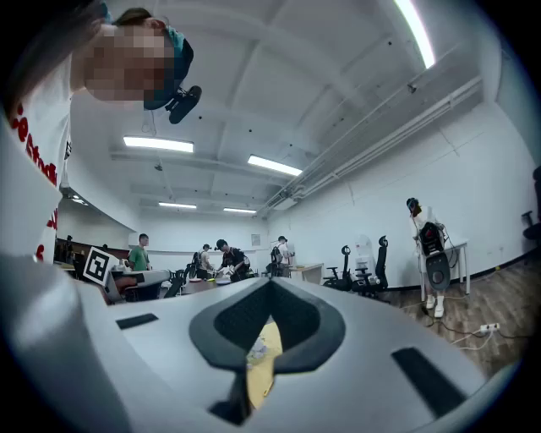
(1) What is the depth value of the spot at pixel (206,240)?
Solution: 4611 mm
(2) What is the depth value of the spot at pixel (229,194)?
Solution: 4282 mm
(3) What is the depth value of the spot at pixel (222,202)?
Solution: 4167 mm
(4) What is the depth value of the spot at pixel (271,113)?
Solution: 2015 mm
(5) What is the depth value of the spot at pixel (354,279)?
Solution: 2205 mm
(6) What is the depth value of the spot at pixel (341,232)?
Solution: 2826 mm
